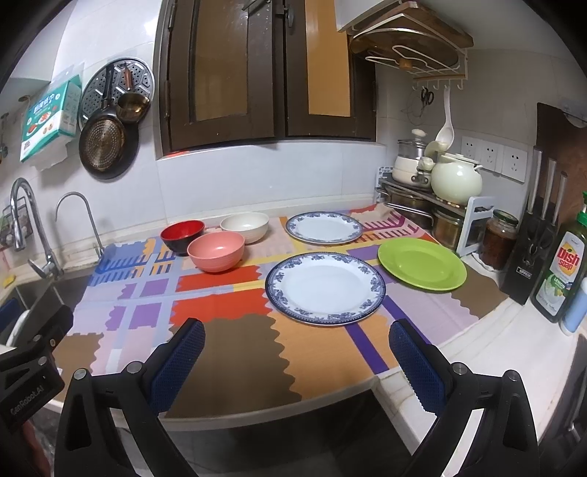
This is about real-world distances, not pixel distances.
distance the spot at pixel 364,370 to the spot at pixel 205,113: 0.751 m
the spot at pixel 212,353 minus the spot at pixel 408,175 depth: -0.323 m
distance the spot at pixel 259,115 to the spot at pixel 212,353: 0.576 m
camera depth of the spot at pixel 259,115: 0.531 m
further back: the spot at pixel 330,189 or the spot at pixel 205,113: The spot at pixel 330,189
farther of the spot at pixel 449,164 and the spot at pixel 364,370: The spot at pixel 449,164
